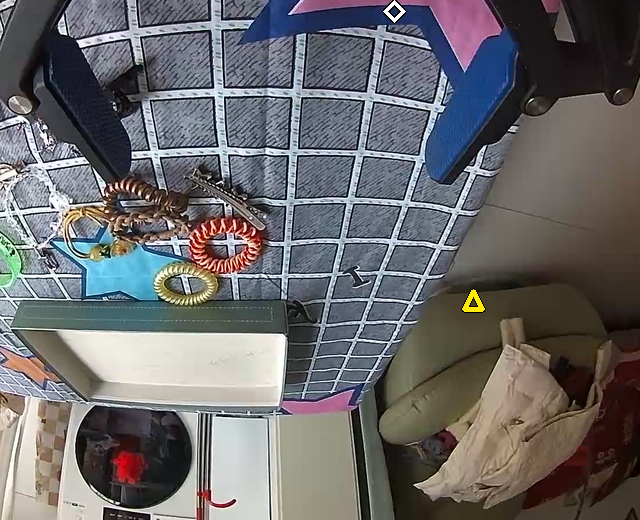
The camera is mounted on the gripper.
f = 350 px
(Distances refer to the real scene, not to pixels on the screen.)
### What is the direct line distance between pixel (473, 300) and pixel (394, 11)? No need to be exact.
Around 1116 millimeters, point to point.

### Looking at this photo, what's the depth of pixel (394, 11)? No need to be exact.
Approximately 153 millimeters.

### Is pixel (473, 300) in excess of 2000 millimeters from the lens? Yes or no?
No

